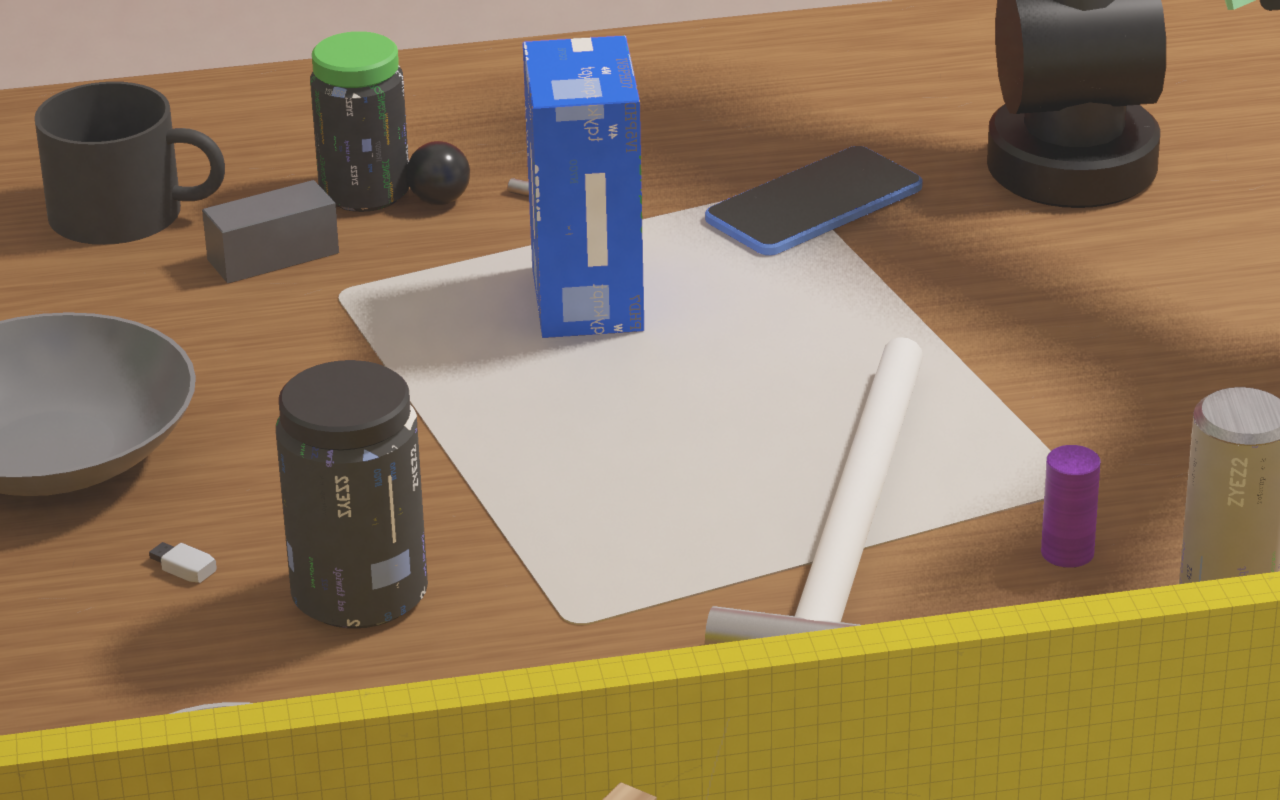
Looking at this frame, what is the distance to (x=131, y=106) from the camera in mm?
2213

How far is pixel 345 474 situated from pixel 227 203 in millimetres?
438

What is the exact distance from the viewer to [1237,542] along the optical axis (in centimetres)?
174.8

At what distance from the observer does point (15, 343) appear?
6.602 feet

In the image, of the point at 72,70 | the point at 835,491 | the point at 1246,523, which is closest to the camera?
the point at 1246,523

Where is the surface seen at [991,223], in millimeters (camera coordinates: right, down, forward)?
(233, -117, 2176)

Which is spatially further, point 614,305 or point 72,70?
point 72,70

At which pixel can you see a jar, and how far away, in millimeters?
[359,120], 2161 millimeters

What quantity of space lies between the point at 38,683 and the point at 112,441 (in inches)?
9.09

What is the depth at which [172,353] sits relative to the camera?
1983 millimetres

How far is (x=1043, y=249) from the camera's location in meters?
2.146

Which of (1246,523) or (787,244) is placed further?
(787,244)

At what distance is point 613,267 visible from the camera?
2.038 meters

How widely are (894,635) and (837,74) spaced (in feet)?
3.392

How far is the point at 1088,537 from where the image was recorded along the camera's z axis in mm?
1839

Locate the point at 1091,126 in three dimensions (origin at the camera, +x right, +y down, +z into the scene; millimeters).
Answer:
(300, -181, 2181)

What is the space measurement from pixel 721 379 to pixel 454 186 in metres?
0.276

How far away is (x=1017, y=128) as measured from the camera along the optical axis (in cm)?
221.3

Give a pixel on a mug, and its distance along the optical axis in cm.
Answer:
(115, 162), 214.3 cm
